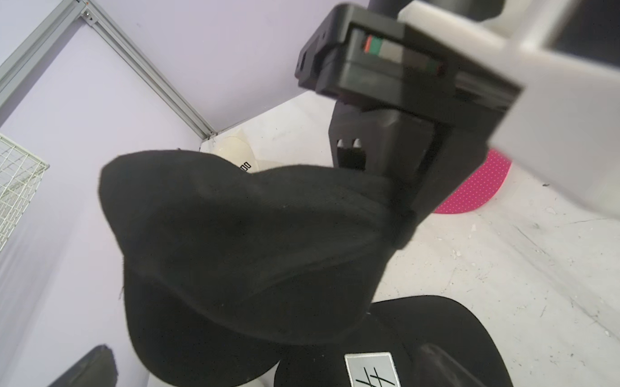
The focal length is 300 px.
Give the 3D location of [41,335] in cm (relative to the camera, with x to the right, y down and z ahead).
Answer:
(-37.9, 18.9, 38.0)

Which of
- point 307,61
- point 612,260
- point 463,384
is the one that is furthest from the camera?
point 612,260

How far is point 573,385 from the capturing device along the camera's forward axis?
0.297m

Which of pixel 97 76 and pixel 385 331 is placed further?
pixel 97 76

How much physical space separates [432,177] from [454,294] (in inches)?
11.34

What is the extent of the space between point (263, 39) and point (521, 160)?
2.295 feet

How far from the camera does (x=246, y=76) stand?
738mm

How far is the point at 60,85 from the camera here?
48.9 centimetres

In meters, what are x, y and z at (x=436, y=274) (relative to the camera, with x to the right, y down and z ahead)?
(0.148, 0.091, 0.388)

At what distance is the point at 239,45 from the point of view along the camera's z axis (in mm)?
679

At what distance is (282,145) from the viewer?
0.651 metres

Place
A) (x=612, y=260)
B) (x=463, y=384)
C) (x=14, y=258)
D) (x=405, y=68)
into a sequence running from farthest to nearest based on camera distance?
(x=14, y=258) → (x=612, y=260) → (x=405, y=68) → (x=463, y=384)

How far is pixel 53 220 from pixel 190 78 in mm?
444

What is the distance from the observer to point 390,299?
1.292 ft

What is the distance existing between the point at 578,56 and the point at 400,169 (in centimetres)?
7.0

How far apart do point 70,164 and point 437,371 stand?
23.63 inches

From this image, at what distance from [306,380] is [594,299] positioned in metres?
0.281

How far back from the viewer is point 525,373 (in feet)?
1.026

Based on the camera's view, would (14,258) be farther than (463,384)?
Yes

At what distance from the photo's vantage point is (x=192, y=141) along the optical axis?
2.633 feet

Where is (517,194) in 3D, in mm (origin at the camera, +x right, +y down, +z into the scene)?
(242, 1, 398)

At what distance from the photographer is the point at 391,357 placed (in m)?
0.327

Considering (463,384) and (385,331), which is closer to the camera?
(463,384)
